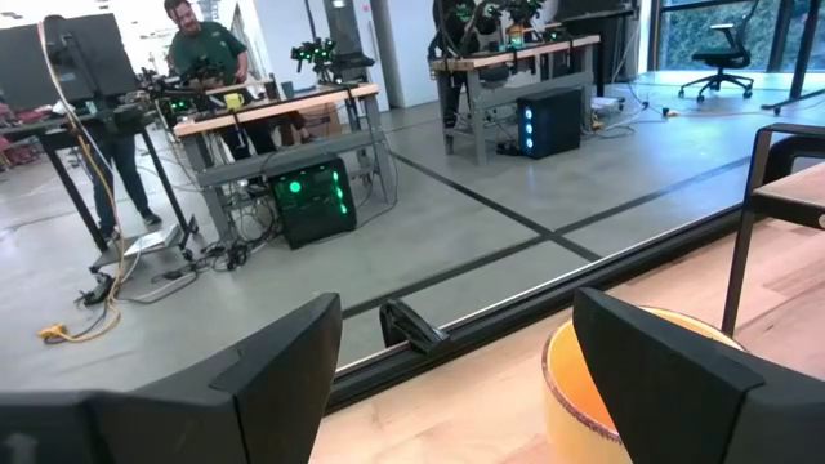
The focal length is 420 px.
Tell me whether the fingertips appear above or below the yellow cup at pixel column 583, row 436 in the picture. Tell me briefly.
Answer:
The fingertips appear above the yellow cup at pixel column 583, row 436 in the picture.
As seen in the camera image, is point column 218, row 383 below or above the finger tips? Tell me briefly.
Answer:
In the camera image, point column 218, row 383 is below the finger tips.
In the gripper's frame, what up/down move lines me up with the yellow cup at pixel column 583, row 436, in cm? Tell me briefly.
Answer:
It's 7.7 centimeters down in the gripper's frame.
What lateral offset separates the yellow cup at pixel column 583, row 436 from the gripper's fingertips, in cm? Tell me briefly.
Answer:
Approximately 5.7 centimeters to the right.
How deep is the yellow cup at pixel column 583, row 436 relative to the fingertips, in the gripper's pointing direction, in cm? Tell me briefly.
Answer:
I'd say 3.3 centimeters.
